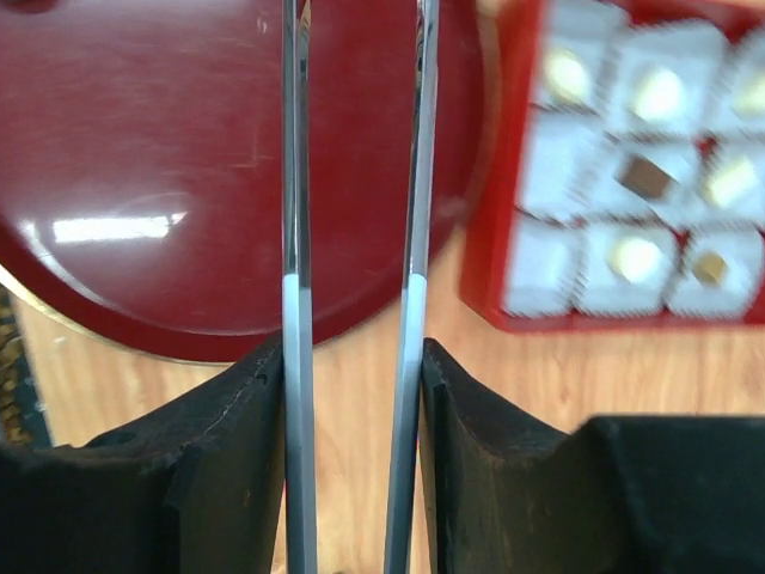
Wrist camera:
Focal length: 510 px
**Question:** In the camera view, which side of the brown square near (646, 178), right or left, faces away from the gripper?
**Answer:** Right.

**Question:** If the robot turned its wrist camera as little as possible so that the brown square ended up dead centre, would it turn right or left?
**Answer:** Right.

